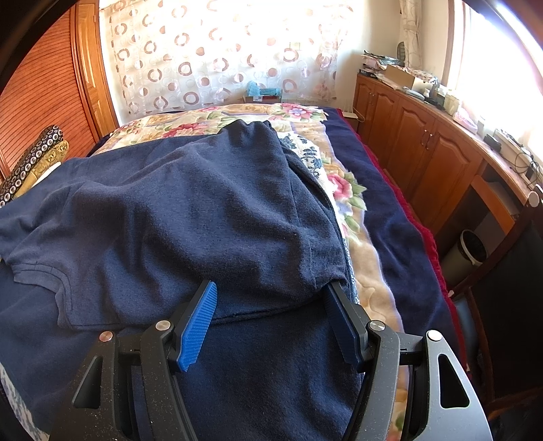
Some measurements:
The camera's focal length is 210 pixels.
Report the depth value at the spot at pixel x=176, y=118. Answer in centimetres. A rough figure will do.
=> It's roughly 108 centimetres from the lens.
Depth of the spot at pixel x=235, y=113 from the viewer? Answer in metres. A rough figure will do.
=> Maybe 1.09 metres.
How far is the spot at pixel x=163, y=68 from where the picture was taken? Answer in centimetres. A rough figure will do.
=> It's about 125 centimetres away.
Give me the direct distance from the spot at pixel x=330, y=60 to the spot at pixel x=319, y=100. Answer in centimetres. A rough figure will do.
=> About 41 centimetres.
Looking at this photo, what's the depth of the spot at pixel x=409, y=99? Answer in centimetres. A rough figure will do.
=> I'd estimate 87 centimetres.
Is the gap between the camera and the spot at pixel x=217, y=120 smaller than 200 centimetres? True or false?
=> True
